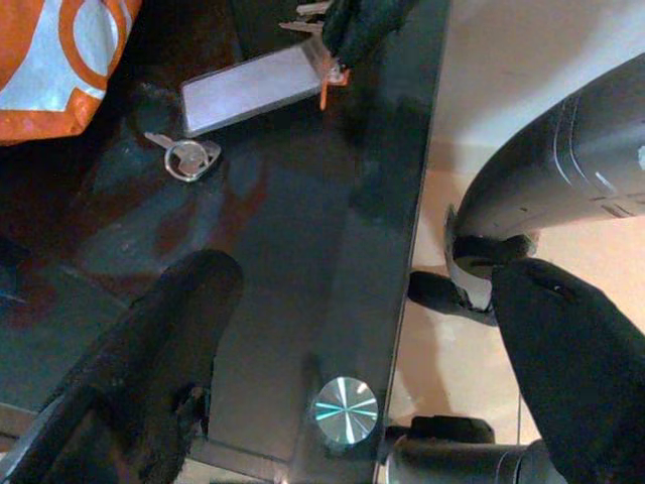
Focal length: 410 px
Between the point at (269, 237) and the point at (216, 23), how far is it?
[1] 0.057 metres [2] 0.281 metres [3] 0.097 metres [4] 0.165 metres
[4] 0.165 metres
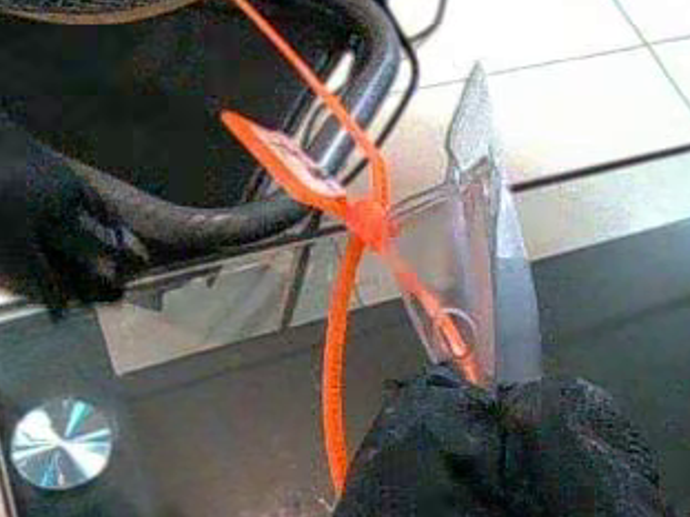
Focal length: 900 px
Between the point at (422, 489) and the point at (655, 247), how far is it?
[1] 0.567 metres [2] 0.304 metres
[2] 0.304 metres
